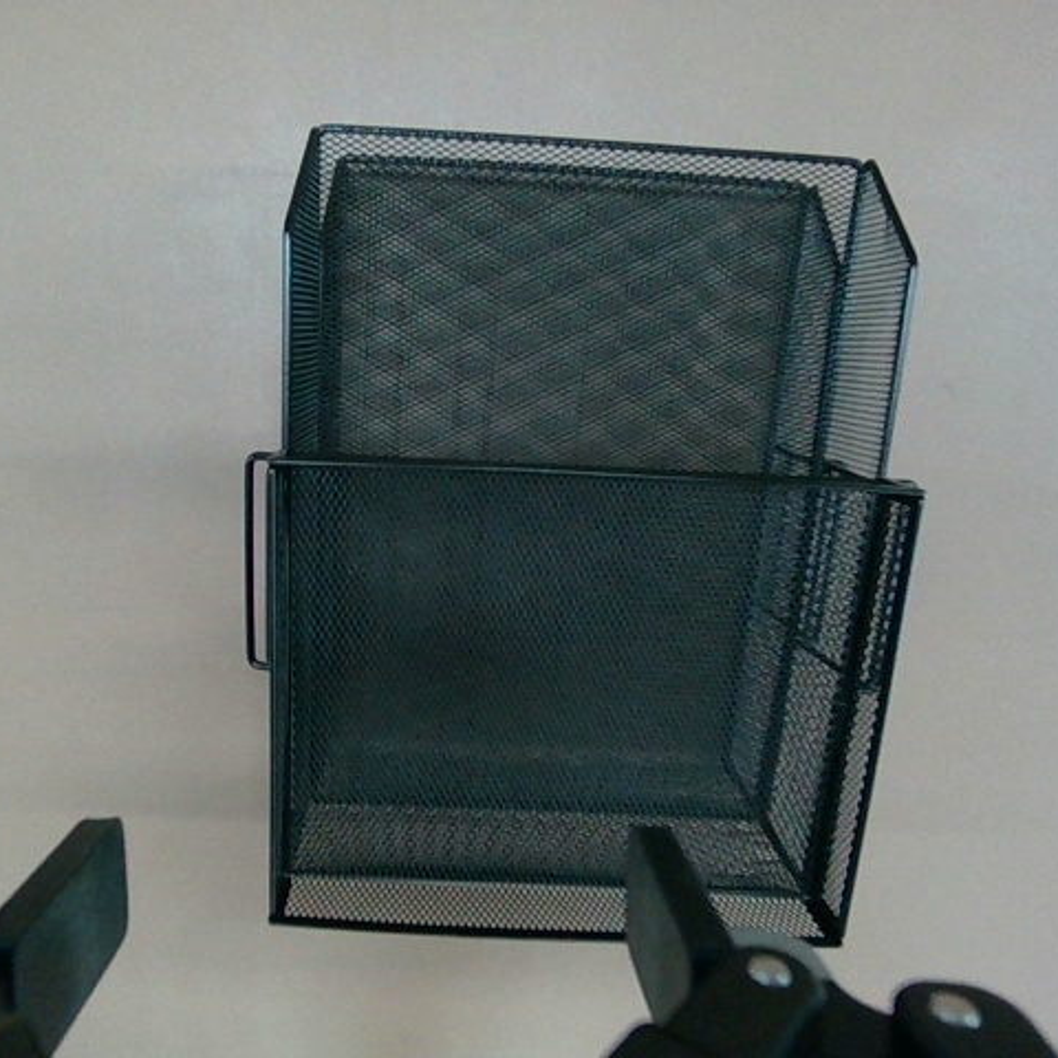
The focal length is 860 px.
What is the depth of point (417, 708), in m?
0.493
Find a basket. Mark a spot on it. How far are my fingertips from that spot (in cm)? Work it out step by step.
Where the fingertips would meet: pixel (383, 843), depth ≈ 16.4 cm
Basket: pixel (594, 541), depth ≈ 47.1 cm
Forward = object depth − fingertip depth = 47.1 − 16.4 = 30.7 cm
Right of the fingertips ≈ 9.6 cm
Down from the fingertips ≈ -5.5 cm
Distance = √(forward² + right² + down²) = √(30.7² + 9.6² + (-5.5)²) = 32.6 cm
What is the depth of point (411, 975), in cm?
53.8
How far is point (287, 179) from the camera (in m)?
0.434
